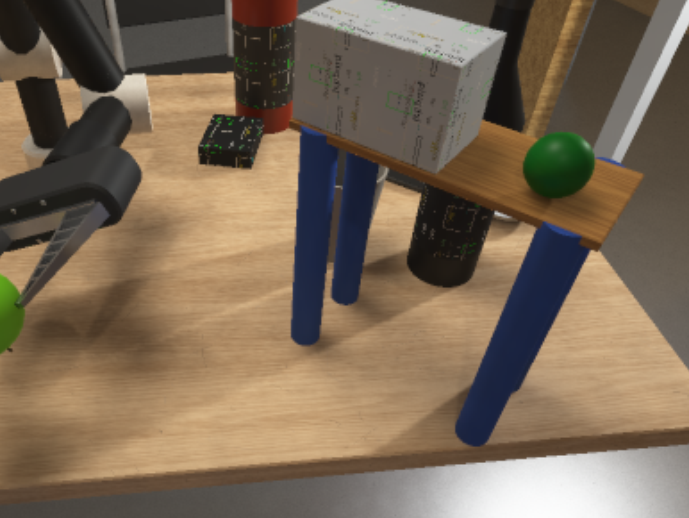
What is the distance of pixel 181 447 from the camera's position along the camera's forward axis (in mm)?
493

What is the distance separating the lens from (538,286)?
1.323ft

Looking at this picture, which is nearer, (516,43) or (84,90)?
(516,43)

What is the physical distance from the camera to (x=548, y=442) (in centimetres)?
54.2

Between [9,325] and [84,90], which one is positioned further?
[84,90]

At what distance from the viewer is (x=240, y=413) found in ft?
1.72

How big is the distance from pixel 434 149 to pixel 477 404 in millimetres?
216

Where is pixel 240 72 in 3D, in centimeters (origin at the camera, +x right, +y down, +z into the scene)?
(-14.7, -26.0, 84.1)

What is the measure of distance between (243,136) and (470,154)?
0.47 meters

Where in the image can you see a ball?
(559, 165)

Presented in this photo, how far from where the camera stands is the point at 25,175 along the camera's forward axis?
0.52 m

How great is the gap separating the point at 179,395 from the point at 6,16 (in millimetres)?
454

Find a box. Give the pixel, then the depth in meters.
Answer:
[231, 142], 0.815 meters

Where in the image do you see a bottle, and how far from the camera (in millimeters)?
[265, 8], 774 millimeters

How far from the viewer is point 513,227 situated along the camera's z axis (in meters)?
0.77

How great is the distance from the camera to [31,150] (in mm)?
749

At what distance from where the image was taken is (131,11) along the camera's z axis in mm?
1852

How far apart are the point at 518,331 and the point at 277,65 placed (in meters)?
0.55

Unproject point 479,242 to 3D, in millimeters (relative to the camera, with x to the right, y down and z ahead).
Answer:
(138, -17, 646)
